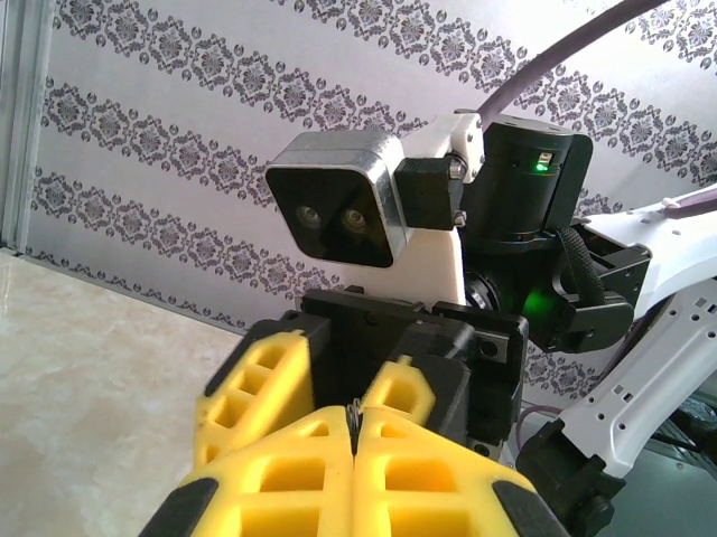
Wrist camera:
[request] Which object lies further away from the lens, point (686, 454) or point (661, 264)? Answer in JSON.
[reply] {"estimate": "point (686, 454)"}
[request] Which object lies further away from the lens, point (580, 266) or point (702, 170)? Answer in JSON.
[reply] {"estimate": "point (702, 170)"}
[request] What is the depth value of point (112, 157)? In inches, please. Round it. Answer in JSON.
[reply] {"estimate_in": 26}
